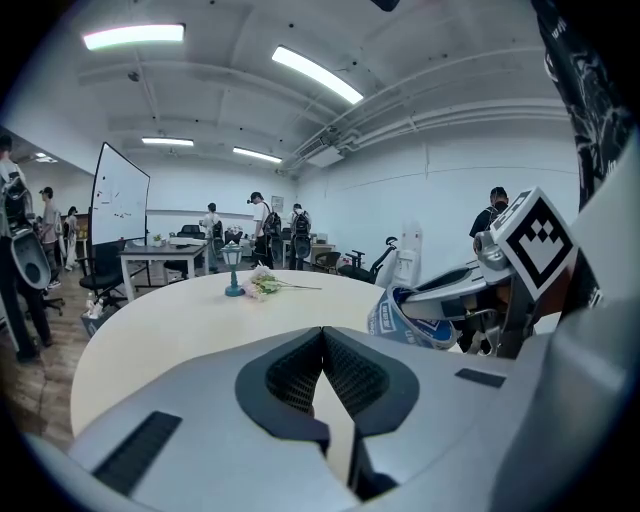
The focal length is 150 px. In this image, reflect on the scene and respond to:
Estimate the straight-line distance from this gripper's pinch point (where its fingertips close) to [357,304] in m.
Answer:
0.43

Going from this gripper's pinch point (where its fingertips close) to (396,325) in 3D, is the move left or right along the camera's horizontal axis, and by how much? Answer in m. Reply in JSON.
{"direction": "right", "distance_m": 0.062}

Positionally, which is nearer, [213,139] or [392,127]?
[392,127]

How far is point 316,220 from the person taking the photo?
15.123 ft

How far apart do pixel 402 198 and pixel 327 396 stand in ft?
9.96

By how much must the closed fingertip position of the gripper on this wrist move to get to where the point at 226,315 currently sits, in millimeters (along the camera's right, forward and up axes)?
(-269, 259, -114)

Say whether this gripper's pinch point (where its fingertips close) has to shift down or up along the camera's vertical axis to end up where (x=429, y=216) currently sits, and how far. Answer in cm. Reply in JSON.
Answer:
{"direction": "up", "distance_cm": 70.0}

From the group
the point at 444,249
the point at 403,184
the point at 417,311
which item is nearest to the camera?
the point at 417,311

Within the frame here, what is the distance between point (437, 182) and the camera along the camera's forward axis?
1.97 metres

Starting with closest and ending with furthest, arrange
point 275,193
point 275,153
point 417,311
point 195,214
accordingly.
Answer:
point 417,311
point 195,214
point 275,153
point 275,193

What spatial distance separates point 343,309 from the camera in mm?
473

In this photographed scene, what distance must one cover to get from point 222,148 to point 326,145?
3.16 metres

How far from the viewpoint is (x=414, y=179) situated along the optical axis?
2.27 meters

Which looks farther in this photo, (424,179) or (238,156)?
(238,156)

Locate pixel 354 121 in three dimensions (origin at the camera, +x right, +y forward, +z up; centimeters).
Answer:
(73.5, 254.6, 285.4)

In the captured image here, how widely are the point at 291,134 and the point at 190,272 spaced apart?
398.7cm

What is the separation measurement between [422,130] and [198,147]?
217.03 inches

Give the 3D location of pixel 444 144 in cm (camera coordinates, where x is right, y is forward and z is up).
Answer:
(209.3, 176.1, 187.4)

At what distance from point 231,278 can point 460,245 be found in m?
2.73

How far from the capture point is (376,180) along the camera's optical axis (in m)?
2.90

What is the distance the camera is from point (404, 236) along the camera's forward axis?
2.29 m

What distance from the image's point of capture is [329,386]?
0.20 m

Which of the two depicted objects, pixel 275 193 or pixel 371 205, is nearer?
pixel 371 205

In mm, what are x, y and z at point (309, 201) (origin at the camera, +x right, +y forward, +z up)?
(-346, 4911, 1829)

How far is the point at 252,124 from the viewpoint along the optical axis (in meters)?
2.80

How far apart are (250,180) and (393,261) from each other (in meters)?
4.90

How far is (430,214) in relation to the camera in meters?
2.11
